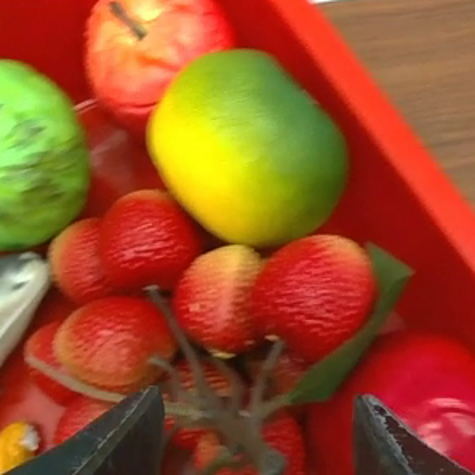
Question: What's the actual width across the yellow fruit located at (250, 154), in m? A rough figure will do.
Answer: 0.07

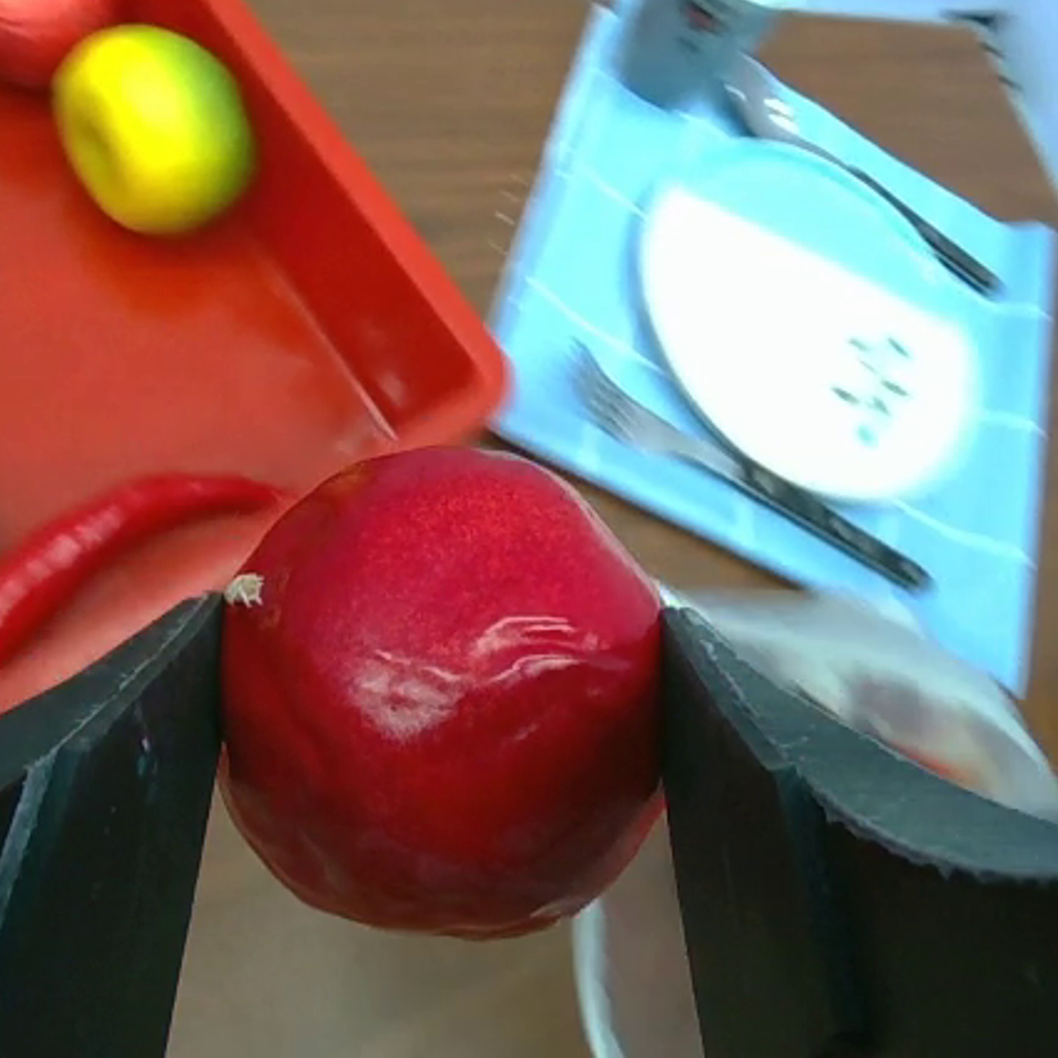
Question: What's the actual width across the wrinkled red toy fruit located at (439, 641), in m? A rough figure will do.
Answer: 0.06

